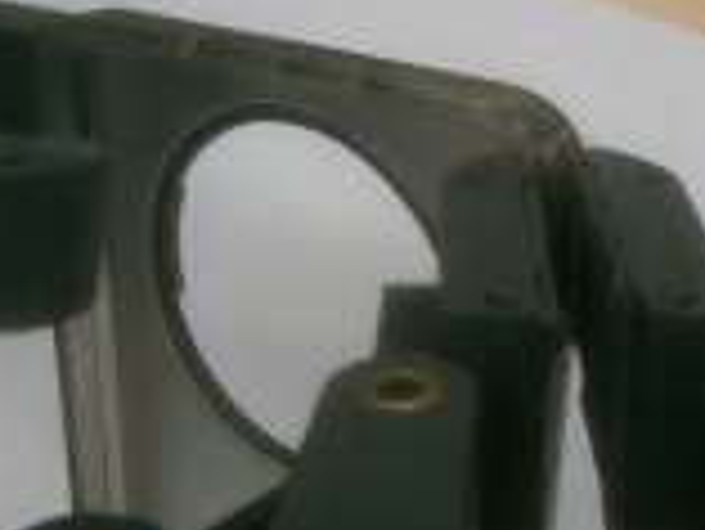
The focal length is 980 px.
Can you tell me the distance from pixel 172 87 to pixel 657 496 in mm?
75

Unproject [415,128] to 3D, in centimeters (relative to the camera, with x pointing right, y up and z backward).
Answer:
(0.8, 1.6, -11.4)

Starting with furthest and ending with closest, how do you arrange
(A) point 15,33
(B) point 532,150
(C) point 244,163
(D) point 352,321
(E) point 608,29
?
(E) point 608,29
(C) point 244,163
(D) point 352,321
(A) point 15,33
(B) point 532,150

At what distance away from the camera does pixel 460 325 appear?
0.253 feet

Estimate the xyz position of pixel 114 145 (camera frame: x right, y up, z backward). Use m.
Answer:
(-0.030, 0.016, -0.130)

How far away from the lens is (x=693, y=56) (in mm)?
382

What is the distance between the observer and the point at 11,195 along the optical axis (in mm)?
115

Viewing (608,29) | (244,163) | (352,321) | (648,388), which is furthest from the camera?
(608,29)

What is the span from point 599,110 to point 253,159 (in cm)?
13.2

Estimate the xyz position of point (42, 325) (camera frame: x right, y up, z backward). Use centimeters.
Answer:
(-3.8, -0.7, -12.7)

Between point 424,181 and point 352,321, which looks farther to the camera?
point 352,321

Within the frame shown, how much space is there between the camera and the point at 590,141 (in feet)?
1.15

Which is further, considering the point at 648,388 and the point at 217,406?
the point at 217,406

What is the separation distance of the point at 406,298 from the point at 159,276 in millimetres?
59

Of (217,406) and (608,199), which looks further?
(217,406)

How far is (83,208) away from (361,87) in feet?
0.12

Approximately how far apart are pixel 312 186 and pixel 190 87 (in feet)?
0.76

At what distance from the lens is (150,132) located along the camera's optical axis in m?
0.12

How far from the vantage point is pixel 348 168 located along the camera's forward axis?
355 millimetres

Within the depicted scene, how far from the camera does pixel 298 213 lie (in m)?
0.34

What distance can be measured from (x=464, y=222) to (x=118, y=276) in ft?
0.20

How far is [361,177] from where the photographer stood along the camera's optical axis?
351mm

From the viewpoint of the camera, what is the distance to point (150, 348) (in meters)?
0.14
